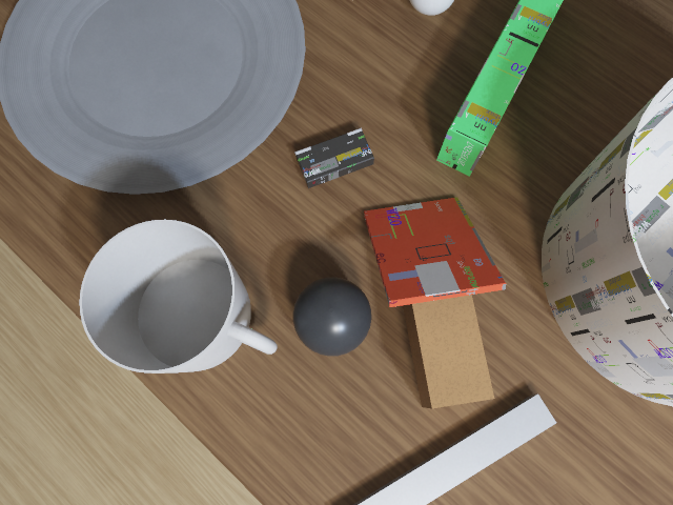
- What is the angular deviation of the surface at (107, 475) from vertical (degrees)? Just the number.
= 90
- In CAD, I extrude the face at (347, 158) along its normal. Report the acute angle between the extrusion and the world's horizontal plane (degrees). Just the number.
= 90
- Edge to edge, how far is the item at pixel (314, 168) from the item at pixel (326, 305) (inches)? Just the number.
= 3
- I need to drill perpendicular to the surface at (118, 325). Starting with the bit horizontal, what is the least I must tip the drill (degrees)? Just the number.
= 3
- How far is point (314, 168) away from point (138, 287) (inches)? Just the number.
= 6
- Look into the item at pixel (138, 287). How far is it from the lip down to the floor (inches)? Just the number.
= 3
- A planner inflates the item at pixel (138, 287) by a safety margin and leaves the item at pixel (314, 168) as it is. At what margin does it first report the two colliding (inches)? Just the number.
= 4
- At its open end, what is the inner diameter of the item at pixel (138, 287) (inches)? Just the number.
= 4
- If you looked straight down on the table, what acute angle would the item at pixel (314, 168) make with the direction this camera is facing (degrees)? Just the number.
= 72
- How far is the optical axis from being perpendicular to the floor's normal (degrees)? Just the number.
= 75
